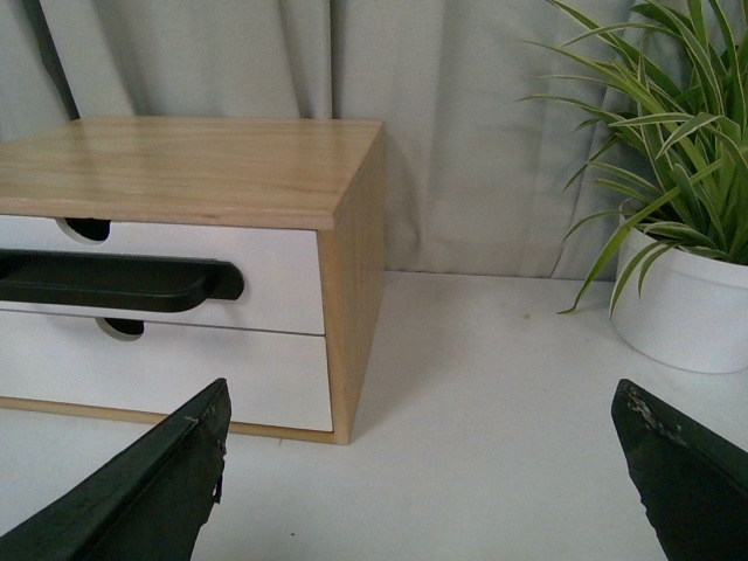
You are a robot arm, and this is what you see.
> how much to nudge the hand left or right for the handle
[cm]
left by 17.3
> What's the depth to the handle? [cm]
29.5
